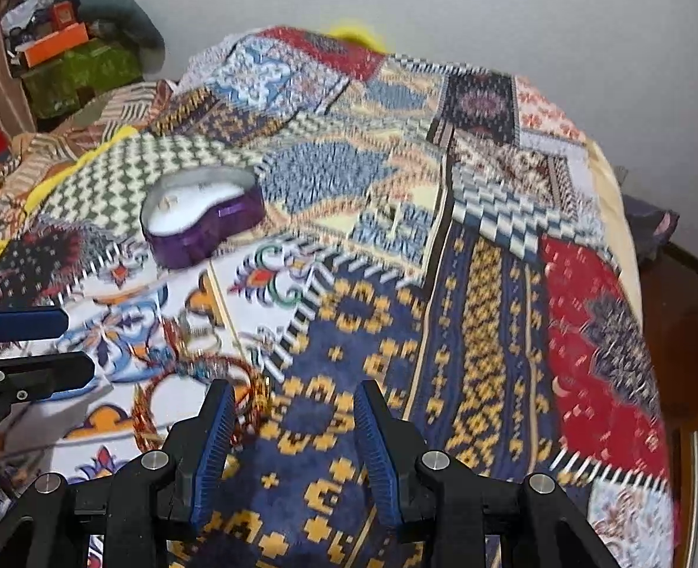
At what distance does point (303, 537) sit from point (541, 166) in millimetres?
580

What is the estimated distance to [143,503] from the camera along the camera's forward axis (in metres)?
0.06

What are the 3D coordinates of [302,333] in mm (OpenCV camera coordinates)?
(-23, 25, 181)

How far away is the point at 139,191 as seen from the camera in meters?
0.32

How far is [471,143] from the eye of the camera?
434mm

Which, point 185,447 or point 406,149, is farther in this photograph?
point 406,149

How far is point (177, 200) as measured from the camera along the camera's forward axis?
0.912ft

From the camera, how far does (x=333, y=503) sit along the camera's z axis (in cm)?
11.1

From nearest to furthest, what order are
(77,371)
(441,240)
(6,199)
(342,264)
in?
(77,371) < (342,264) < (441,240) < (6,199)

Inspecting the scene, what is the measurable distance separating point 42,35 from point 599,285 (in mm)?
1844

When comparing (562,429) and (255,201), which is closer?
(562,429)

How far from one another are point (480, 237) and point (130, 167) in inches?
13.81

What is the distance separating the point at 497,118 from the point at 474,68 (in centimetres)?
18.6

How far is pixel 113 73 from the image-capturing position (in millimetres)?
1183

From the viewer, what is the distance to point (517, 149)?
52.3 centimetres

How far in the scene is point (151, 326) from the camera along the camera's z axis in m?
0.18

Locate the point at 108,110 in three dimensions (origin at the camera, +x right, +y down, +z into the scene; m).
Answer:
(-0.699, -0.545, 0.838)

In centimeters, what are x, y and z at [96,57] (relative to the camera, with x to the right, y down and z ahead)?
(-101.3, -100.0, 104.8)

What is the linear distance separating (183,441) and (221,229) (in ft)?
0.68

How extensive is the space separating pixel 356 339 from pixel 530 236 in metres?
0.20

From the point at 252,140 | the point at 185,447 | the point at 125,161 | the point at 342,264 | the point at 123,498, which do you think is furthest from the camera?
the point at 252,140

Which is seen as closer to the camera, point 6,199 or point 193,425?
point 193,425

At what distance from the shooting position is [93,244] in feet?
0.87
